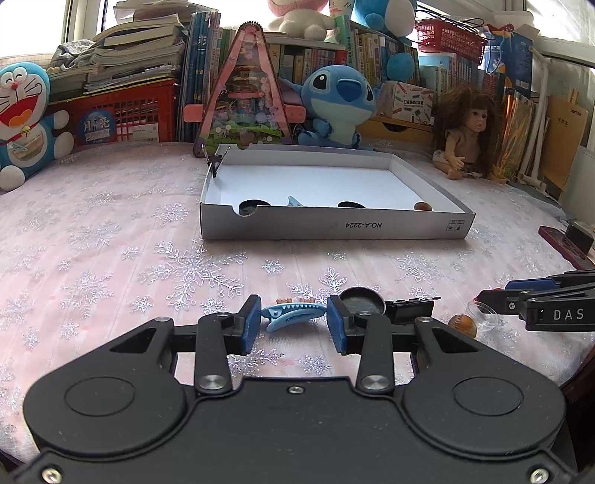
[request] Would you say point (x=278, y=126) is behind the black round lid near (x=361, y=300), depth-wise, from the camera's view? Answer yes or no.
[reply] Yes.
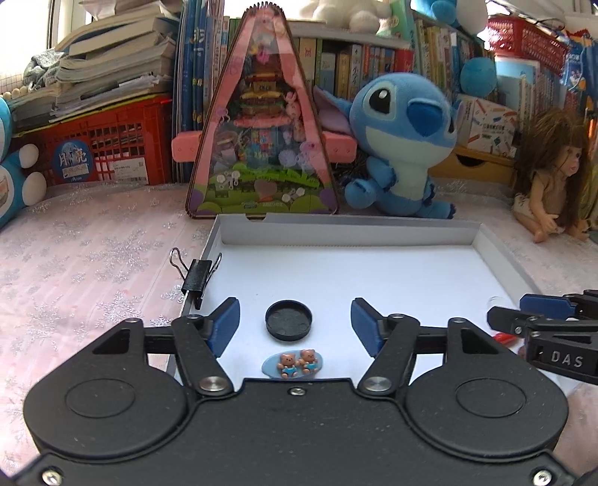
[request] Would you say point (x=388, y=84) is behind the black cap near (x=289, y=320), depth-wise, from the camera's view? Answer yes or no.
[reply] Yes.
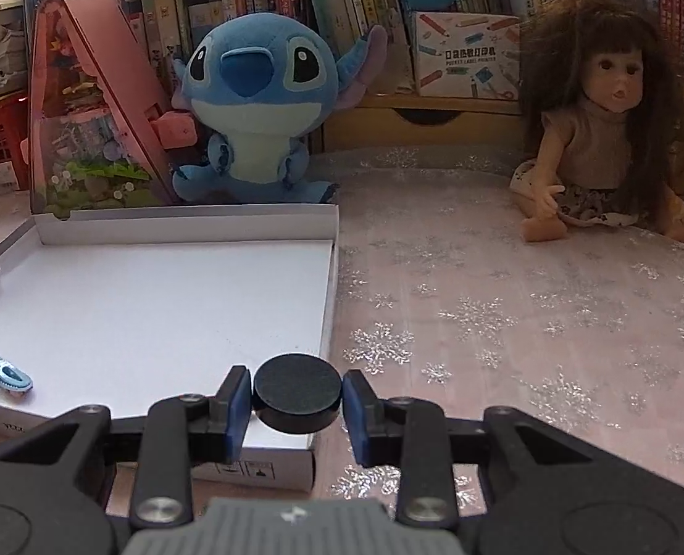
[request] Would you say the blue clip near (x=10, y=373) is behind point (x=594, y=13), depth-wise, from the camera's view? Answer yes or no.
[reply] No.
